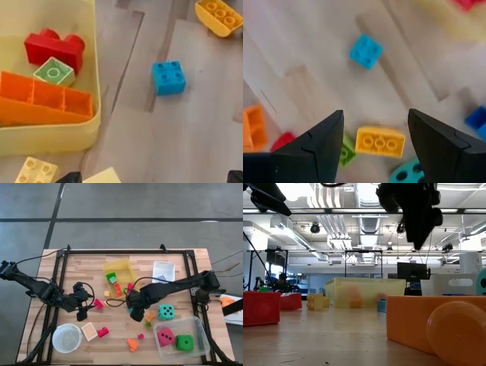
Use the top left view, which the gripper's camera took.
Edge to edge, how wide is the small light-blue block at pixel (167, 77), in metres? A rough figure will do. Somewhere near 0.04 metres.
